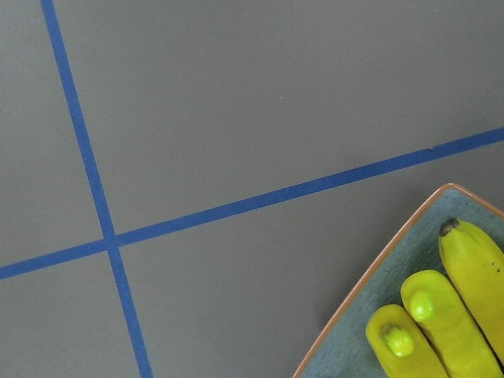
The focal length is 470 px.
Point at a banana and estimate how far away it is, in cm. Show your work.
Pixel: (410, 364)
Opposite edges: (387, 374), (431, 348)
Apparent span = sqrt((431 - 387)**2 + (374 - 348)**2) = 51 px
Real span ~ 3.5 cm
Distance from the camera = focal length * real span / apparent span = 470 * 3.5 / 51 = 32.3 cm
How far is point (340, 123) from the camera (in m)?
0.375
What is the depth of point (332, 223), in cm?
37.6
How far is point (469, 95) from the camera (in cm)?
36.7
